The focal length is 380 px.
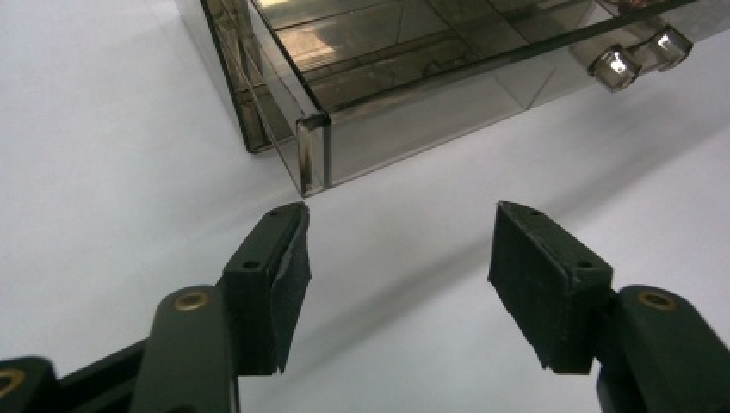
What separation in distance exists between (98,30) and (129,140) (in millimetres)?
95

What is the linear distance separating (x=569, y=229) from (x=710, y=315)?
6.7 centimetres

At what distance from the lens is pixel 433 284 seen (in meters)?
0.16

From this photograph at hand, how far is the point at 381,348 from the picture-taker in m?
0.15

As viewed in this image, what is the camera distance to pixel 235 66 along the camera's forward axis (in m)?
0.14

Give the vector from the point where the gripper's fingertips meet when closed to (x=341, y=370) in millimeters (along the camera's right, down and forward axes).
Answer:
(-19, 55, 29)

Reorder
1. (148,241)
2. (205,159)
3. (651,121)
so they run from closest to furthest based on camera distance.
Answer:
(148,241) < (205,159) < (651,121)

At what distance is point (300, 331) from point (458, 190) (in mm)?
101

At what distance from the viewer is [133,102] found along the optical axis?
0.20 metres

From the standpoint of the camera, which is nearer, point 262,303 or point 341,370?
point 262,303

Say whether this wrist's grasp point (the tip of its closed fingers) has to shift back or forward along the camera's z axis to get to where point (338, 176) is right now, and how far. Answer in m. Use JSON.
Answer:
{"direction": "back", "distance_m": 0.018}

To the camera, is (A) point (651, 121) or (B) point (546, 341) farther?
(A) point (651, 121)

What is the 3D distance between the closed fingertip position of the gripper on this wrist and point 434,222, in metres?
0.07

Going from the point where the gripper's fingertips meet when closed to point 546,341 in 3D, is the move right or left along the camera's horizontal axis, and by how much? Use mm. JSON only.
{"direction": "right", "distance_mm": 27}

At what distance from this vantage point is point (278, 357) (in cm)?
7.6

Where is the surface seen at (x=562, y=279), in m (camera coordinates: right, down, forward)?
(0.036, 0.013, 0.068)

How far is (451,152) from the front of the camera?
0.656ft

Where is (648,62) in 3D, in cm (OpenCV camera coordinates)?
(8.9, -4.5, 11.6)

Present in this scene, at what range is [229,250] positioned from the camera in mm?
163

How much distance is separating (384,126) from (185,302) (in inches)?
2.17

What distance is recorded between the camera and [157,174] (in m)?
0.18

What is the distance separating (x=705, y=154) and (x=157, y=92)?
1.023ft

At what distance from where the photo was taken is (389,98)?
3.14 inches

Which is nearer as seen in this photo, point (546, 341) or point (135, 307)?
point (546, 341)

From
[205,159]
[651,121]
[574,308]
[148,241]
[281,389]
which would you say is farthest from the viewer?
[651,121]

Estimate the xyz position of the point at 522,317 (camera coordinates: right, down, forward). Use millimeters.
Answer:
(36, 25, 85)

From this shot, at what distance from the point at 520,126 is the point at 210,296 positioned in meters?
0.20
